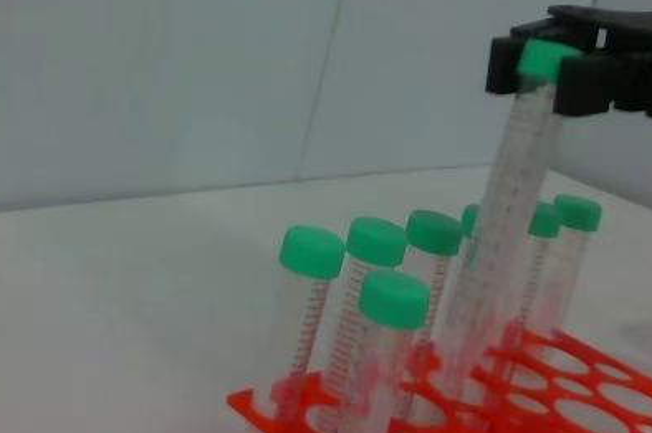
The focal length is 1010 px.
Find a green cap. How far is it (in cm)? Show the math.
Pixel: (396, 301)
Edge pixels: (361, 291), (427, 307)
Size in the image = √((427 - 361)² + (307 - 291)²) = 68 px
Actual size ≈ 2.0 cm
Depth = focal length · actual size / size in the image = 1010 · 2.0 / 68 = 29.7 cm
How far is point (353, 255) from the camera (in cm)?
35.8
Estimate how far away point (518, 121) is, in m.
0.37
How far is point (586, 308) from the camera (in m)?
0.67
